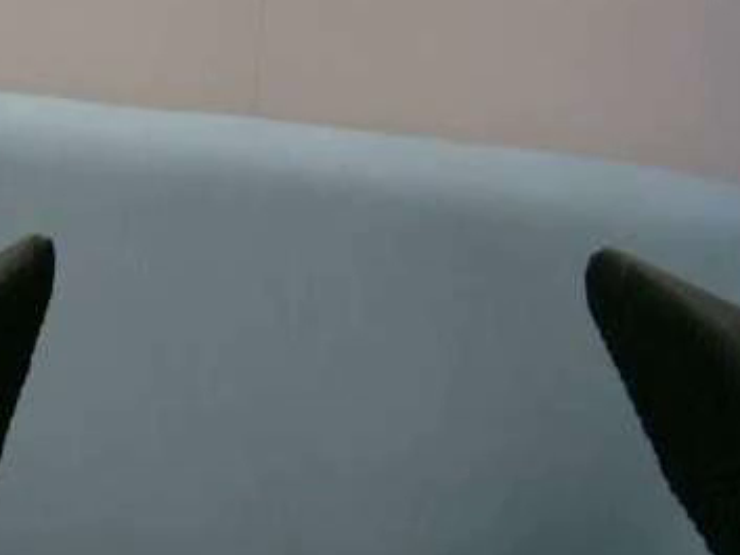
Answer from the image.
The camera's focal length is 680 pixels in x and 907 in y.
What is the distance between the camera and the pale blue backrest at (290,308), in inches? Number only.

14.6

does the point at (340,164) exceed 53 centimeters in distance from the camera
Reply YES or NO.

NO

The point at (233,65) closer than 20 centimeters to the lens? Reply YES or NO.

NO

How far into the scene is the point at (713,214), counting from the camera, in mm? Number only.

430

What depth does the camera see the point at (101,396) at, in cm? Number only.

35.4

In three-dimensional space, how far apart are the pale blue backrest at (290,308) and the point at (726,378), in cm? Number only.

28.7

